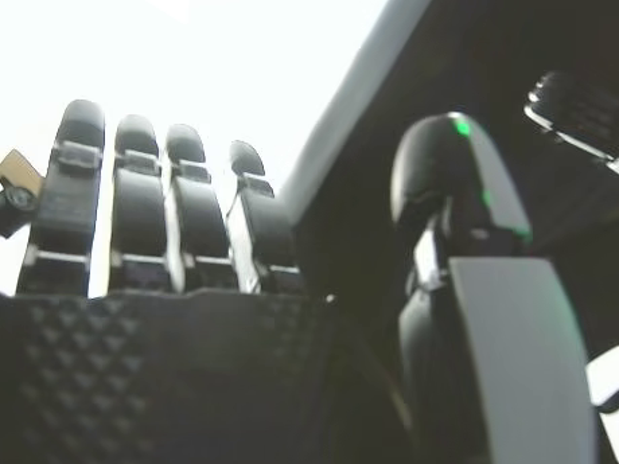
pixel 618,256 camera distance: 0.853 metres
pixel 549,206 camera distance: 0.937 metres
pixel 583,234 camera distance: 0.898 metres
